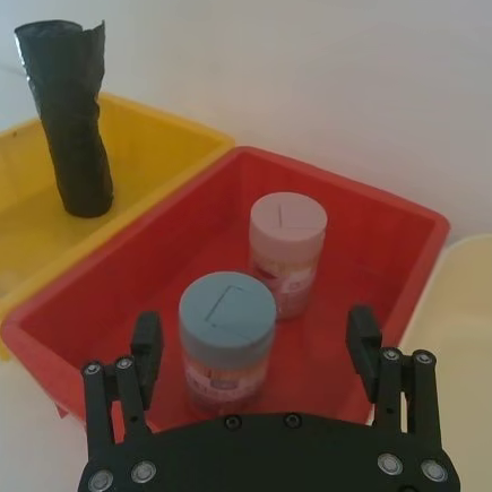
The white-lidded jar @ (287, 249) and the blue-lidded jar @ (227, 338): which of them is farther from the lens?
The white-lidded jar.

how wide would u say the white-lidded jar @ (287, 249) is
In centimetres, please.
4.4 cm.

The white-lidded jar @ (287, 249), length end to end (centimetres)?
8.5 cm.

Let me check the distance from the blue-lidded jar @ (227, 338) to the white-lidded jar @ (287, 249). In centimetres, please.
8.3 cm.

